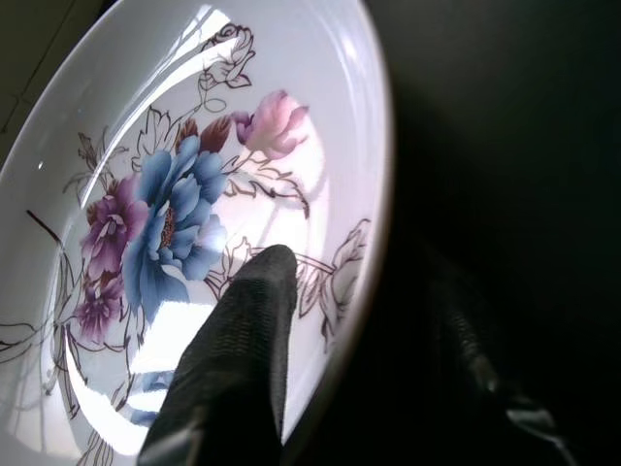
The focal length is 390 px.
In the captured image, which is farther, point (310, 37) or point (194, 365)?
point (310, 37)

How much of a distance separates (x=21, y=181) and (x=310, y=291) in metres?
0.159

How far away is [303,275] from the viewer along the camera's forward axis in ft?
0.371

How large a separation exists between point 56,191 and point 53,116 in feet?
0.116

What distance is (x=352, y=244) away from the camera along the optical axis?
0.314ft

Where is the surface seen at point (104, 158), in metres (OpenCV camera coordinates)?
(-0.103, -0.035, 0.196)

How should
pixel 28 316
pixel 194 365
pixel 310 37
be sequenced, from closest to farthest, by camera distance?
pixel 194 365 < pixel 310 37 < pixel 28 316

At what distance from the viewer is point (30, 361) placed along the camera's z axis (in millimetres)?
174

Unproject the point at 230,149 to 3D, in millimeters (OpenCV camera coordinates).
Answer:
(-30, -30, 150)

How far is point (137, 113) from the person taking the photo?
7.41 inches

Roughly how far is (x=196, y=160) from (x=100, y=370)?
9.4 cm

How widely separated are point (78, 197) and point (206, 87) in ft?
0.287

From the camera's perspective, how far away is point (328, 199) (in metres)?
0.116

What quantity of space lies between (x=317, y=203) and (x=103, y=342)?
11.4cm

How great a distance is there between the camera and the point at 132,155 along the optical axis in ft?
0.610

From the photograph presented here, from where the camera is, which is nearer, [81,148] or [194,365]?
[194,365]

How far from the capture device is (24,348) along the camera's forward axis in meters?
0.176

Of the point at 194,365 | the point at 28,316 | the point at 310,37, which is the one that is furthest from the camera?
the point at 28,316

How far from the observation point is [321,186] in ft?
0.392

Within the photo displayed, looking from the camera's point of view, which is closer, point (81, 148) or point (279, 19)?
point (279, 19)

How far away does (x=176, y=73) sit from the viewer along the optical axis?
17.9 centimetres

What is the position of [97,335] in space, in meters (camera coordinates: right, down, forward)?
(-0.091, 0.045, 0.167)

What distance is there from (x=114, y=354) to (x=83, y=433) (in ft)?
0.097
